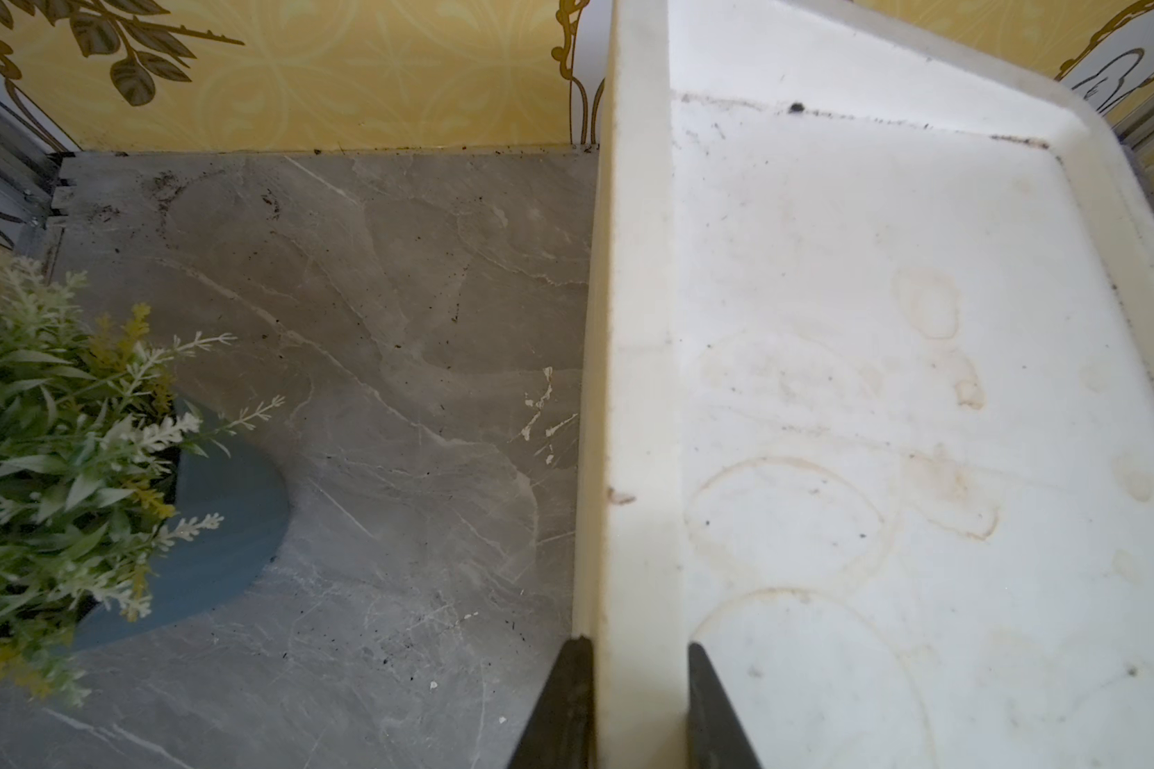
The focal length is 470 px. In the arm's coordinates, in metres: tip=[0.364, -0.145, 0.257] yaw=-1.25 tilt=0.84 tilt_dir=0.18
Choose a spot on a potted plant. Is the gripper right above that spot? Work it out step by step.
Potted plant: at (87, 467)
Going straight down, the gripper lands at: (622, 669)
Gap right in the picture ≈ -0.180 m
Gap up in the picture ≈ 0.055 m
Picture right, in the arm's axes = (cos(yaw), sin(yaw)) = (cos(-1.25), sin(-1.25)) = (0.315, -0.949)
Picture up, in the arm's axes = (-sin(yaw), cos(yaw)) = (0.949, 0.315)
Move = gap right × picture right + gap up × picture up = -0.180 × (0.315, -0.949) + 0.055 × (0.949, 0.315) = (-0.005, 0.188) m
Target = tip + move = (0.364, -0.145) + (-0.005, 0.188) = (0.359, 0.043) m
Length of the move = √((-0.005)² + 0.188²) = 0.188 m
Lined up (within 0.02 m)? 0.188 ≥ 0.02, so no
